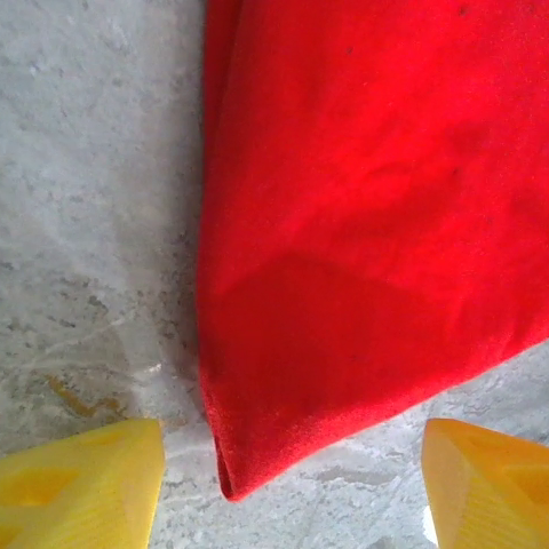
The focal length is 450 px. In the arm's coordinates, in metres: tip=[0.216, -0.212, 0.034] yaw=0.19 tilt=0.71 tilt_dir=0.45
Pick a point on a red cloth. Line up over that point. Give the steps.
Red cloth: at (426, 195)
Where the gripper would land: (274, 430)
Offset right in the picture ≈ 0.056 m
Offset up in the picture ≈ 0.047 m
Picture right, in the arm's axes = (cos(yaw), sin(yaw)) = (cos(0.19), sin(0.19)) = (0.982, 0.189)
Picture up, in the arm's axes = (-sin(yaw), cos(yaw)) = (-0.189, 0.982)
Move = offset right · picture right + offset up · picture up = 0.056 · (0.982, 0.189) + 0.047 · (-0.189, 0.982) = (0.046, 0.057) m
New position = tip + move = (0.216, -0.212) + (0.046, 0.057) = (0.262, -0.155) m
Length of the move = √(0.046² + 0.057²) = 0.073 m
Lined up before the move (within 0.02 m)? 0.073 ≥ 0.02, so no
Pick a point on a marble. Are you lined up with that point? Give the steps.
Marble: at (57, 111)
Where the gripper would land: (274, 430)
Offset right in the picture ≈ -0.032 m
Offset up in the picture ≈ 0.065 m
Picture right, in the arm's axes = (cos(yaw), sin(yaw)) = (cos(0.19), sin(0.19)) = (0.982, 0.189)
Picture up, in the arm's axes = (-sin(yaw), cos(yaw)) = (-0.189, 0.982)
Move = offset right · picture right + offset up · picture up = -0.032 · (0.982, 0.189) + 0.065 · (-0.189, 0.982) = (-0.044, 0.058) m
New position = tip + move = (0.216, -0.212) + (-0.044, 0.058) = (0.172, -0.154) m
Length of the move = √((-0.044)² + 0.058²) = 0.073 m
Lined up (within 0.02 m)? 0.073 ≥ 0.02, so no
